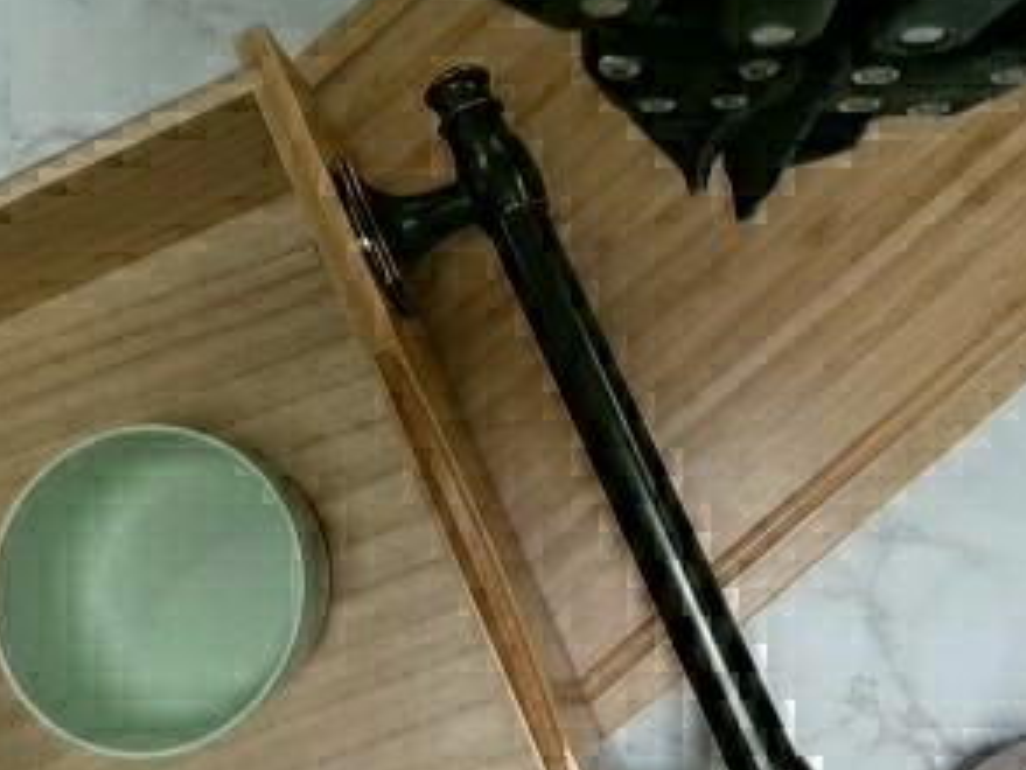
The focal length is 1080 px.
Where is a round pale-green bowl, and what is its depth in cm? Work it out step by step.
Pixel: (159, 589)
Endpoints: (28, 707), (269, 467)
Size in the image = √((269 − 28)² + (707 − 467)²) = 340 px
True size ≈ 11.8 cm
Depth = focal length × true size / size in the image = 1080 × 11.8 / 340 = 37.5 cm
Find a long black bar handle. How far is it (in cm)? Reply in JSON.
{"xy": [600, 407], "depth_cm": 35.4}
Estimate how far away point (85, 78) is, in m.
0.466
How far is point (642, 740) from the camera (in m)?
0.409
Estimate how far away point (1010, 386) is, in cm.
41.4
